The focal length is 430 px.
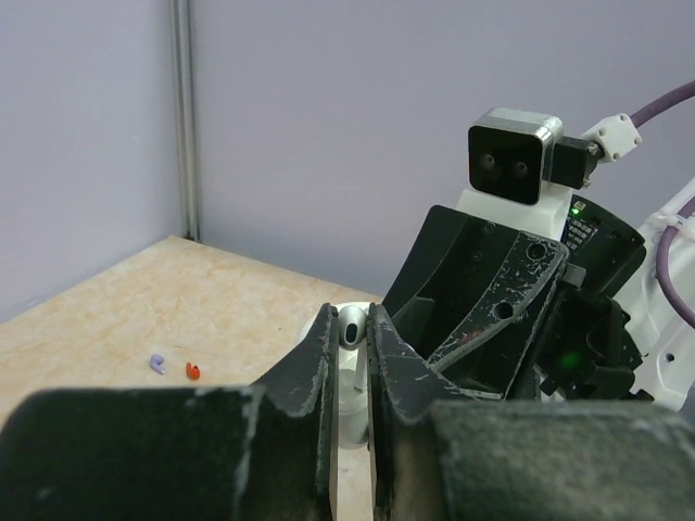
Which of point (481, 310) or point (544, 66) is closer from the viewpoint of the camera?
point (481, 310)

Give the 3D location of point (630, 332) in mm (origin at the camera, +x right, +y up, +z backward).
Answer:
(200, -52, -303)

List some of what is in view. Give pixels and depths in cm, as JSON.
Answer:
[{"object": "lilac earbud", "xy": [158, 363], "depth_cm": 55.7}, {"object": "white earbud", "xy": [352, 328], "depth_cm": 12.1}, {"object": "orange-red earbud", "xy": [192, 370], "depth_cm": 54.8}]

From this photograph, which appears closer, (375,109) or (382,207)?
(375,109)

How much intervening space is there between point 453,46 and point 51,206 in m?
0.638

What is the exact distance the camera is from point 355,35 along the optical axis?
65.5 cm

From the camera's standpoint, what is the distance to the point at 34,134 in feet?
1.868

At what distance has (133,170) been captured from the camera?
75.0 cm

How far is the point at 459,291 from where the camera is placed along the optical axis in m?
0.221

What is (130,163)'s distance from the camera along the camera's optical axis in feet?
2.426

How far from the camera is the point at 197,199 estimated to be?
2.945 ft

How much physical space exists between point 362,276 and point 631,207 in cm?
46.4

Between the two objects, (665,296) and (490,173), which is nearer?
(490,173)

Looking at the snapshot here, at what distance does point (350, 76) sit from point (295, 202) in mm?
252

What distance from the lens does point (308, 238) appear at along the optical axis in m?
0.842

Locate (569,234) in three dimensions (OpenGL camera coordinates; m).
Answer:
(0.137, 0.017, -0.266)

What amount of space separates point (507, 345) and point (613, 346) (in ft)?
0.464

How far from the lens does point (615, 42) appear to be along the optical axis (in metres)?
0.551
